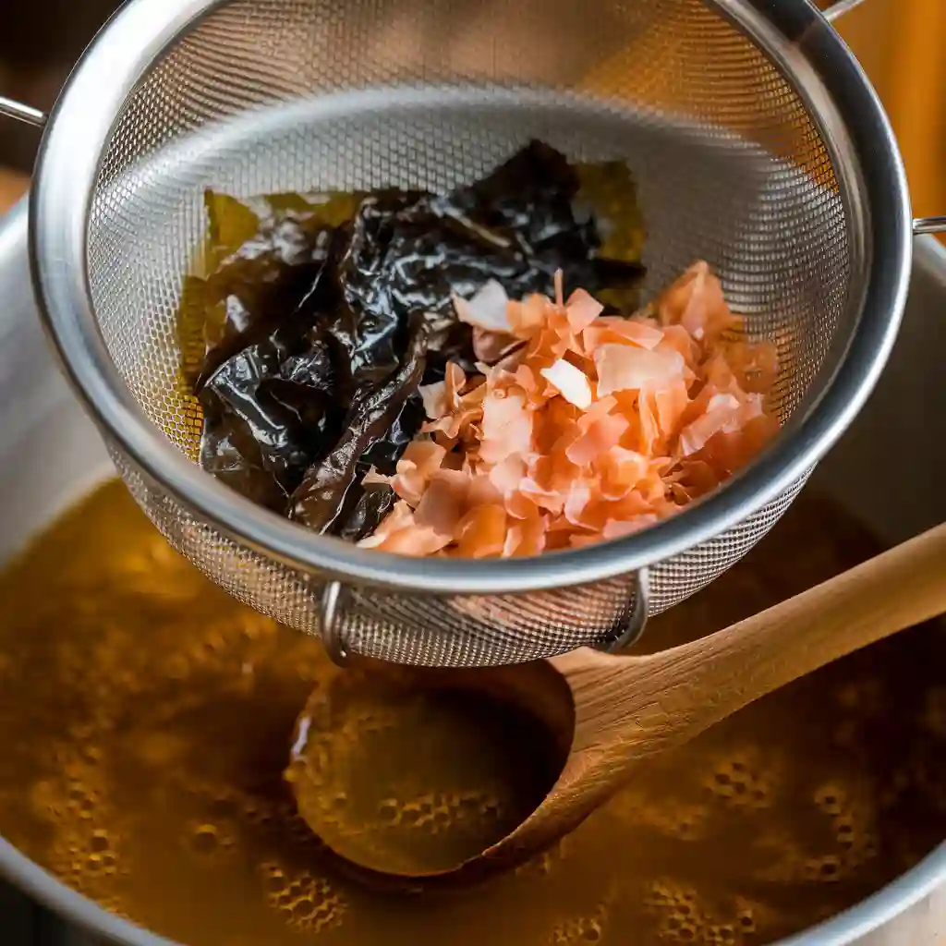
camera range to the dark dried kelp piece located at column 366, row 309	16.0 inches.
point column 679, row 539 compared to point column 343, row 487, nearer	Point column 679, row 539.
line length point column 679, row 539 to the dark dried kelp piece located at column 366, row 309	4.5 inches.
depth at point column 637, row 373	14.7 inches.
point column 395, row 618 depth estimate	13.3 inches.
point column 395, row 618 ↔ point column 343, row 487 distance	2.0 inches.
